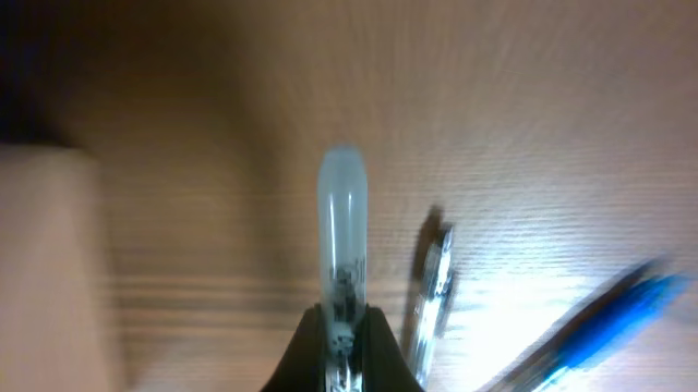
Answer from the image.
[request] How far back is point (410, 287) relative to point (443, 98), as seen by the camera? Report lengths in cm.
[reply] 2.7
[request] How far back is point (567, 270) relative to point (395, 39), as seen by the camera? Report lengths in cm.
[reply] 2.8
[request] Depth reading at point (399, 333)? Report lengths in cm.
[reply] 16.9
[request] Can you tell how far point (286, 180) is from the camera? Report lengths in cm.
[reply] 14.6
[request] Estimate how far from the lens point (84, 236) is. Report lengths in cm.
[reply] 14.9
